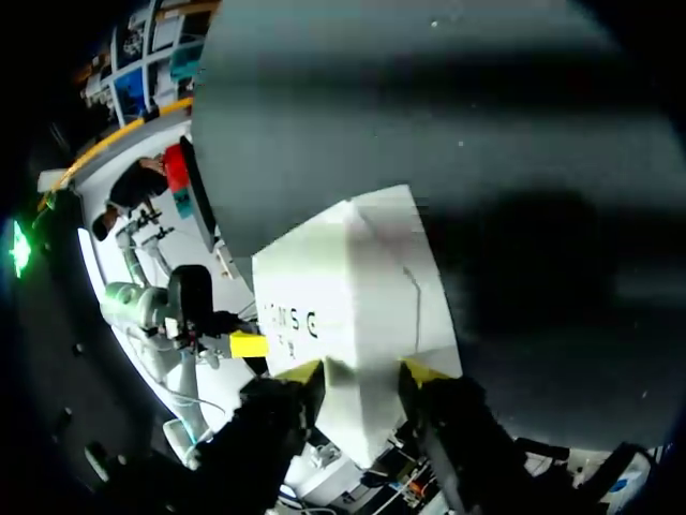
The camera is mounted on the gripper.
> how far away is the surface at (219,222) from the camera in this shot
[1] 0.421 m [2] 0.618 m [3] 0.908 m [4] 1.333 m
[2]
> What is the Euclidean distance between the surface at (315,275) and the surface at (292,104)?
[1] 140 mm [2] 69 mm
[1]
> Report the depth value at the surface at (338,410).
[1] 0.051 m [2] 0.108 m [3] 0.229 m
[2]
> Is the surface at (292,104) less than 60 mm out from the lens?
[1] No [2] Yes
[1]
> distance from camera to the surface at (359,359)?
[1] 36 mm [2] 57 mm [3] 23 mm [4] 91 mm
[4]
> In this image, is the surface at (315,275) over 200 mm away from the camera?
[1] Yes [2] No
[2]
